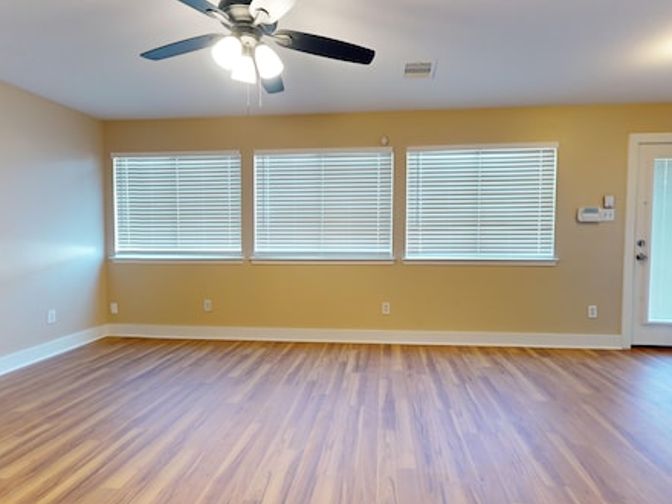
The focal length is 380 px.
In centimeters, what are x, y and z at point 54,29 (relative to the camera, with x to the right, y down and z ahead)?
(-179, -142, 250)

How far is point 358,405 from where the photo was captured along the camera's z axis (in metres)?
2.60

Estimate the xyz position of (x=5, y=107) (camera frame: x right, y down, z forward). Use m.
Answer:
(-2.81, -1.23, 3.37)

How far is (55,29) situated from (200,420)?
2.66 m

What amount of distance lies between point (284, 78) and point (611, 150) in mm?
3284

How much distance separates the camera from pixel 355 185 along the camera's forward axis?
412 centimetres

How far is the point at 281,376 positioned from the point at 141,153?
3055 millimetres

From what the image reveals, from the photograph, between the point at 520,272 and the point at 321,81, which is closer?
the point at 321,81

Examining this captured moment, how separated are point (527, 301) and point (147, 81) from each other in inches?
164

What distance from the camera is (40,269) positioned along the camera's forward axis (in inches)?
147

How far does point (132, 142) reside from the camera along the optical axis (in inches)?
175

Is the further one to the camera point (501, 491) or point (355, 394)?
point (355, 394)

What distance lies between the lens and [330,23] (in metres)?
2.35

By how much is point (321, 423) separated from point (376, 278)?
6.50ft

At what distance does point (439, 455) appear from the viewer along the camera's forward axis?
200 centimetres

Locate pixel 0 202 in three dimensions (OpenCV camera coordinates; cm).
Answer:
(-281, -42, 333)

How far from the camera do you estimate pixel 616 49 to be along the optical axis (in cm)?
256

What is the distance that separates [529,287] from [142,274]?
14.1ft

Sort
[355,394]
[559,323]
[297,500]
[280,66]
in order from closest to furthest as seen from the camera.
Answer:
[297,500], [280,66], [355,394], [559,323]

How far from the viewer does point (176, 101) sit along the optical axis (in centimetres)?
379

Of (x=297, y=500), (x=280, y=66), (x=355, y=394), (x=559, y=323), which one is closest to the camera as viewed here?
(x=297, y=500)

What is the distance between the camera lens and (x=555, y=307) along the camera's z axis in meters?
3.86

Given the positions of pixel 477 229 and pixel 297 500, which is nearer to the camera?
pixel 297 500
